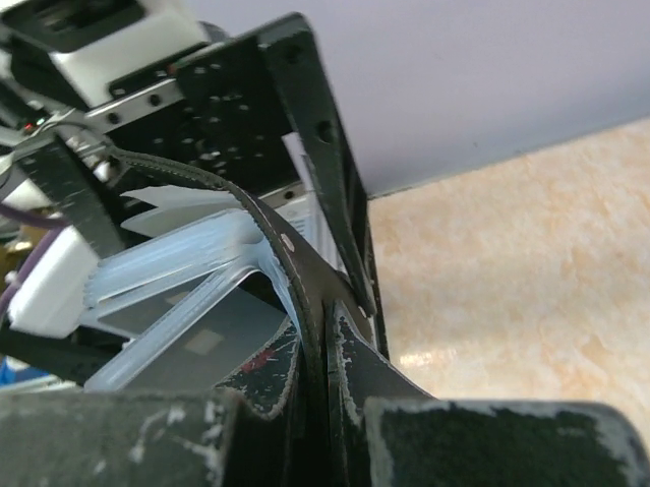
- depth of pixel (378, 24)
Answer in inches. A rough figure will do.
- 23 in.
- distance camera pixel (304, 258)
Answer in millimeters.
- 131 mm.
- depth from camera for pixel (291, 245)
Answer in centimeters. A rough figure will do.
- 13 cm.
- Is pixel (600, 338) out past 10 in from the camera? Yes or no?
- Yes.
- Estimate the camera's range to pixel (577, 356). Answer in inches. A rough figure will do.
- 20 in.
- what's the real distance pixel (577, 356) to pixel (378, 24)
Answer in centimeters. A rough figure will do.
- 48 cm.
